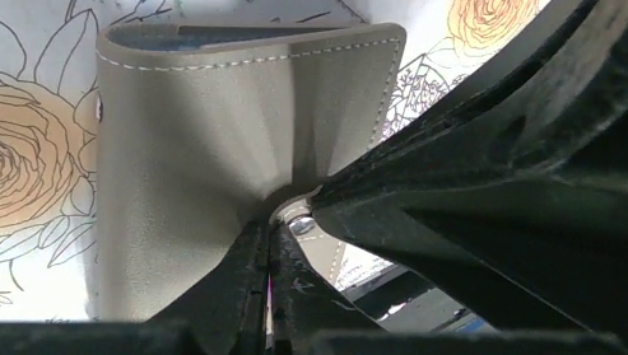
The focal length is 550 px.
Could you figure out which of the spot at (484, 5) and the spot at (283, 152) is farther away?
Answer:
the spot at (484, 5)
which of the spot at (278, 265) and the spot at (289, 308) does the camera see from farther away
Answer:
the spot at (278, 265)
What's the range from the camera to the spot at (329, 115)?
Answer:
0.136 m
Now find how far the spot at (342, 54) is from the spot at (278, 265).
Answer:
0.052 m
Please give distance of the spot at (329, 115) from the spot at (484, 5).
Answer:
0.068 m
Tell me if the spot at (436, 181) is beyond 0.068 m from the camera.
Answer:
yes
